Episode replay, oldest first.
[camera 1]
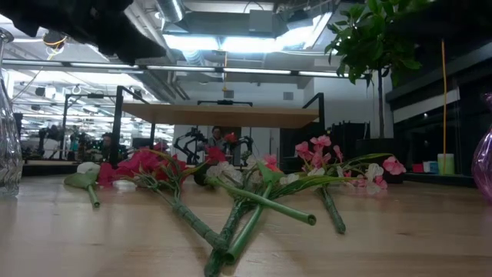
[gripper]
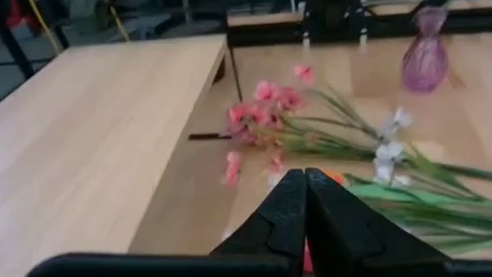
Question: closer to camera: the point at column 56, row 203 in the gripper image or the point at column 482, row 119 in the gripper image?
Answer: the point at column 56, row 203 in the gripper image

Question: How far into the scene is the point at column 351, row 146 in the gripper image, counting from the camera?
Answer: 0.410 metres

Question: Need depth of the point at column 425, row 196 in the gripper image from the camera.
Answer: 0.325 metres

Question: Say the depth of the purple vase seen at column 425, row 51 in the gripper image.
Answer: 0.460 metres

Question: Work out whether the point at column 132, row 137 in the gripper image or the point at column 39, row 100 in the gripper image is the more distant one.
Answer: the point at column 39, row 100 in the gripper image

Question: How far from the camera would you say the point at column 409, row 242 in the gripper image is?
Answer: 0.062 metres

